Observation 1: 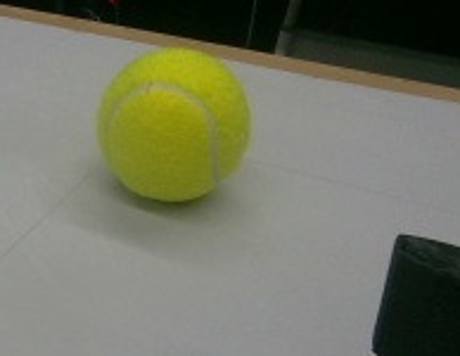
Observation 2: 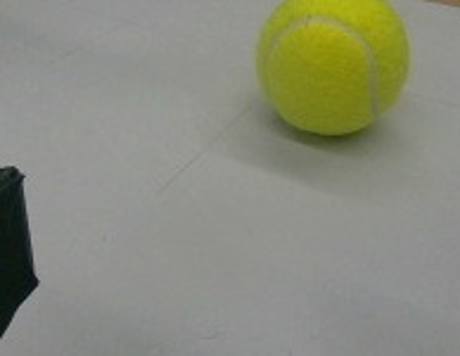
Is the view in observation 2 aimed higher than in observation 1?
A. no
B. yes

A

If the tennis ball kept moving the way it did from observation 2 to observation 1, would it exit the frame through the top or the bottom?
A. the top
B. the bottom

B

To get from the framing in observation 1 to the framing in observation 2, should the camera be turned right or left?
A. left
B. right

A

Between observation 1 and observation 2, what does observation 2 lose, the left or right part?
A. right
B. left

A

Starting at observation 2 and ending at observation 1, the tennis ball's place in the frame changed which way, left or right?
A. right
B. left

B

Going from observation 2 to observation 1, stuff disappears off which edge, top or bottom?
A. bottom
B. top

A

